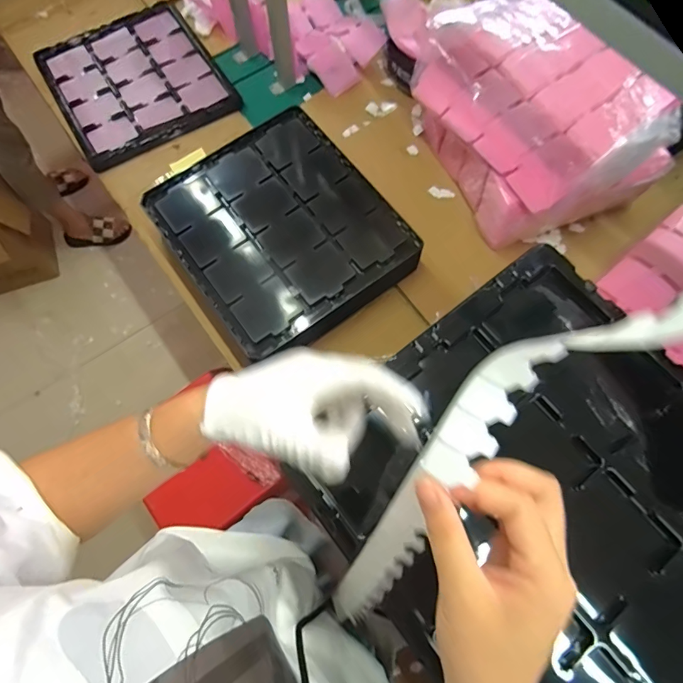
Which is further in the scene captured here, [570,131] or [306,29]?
[306,29]

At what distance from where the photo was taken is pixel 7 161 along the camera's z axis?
4.691 ft

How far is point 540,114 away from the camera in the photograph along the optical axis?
0.745 metres

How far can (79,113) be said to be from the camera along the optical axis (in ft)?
3.175

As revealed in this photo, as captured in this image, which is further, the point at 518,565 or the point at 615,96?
the point at 615,96

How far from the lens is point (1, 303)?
1.809 metres

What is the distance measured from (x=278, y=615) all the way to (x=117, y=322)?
157.7 cm

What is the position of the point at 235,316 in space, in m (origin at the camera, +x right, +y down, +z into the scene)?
(-0.171, -0.039, 0.703)

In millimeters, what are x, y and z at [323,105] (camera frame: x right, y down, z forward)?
(-39, -528, 984)

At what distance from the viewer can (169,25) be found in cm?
109.5

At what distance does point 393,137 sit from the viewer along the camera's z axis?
934mm

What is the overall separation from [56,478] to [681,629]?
0.534 m

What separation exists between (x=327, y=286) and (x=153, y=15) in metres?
0.958

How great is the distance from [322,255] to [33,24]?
3.560ft

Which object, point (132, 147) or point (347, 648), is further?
point (132, 147)

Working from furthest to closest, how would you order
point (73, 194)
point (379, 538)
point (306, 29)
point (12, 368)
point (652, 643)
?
point (73, 194), point (12, 368), point (306, 29), point (652, 643), point (379, 538)

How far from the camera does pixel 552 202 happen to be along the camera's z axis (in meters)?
0.690

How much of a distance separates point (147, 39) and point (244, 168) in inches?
22.40

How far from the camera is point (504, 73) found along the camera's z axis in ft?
2.560

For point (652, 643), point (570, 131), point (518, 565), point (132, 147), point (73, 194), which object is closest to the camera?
point (518, 565)

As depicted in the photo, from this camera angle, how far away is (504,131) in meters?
0.725

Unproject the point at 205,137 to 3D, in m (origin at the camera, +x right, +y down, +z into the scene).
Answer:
(-0.296, -0.443, 0.955)

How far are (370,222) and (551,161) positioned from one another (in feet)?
0.967
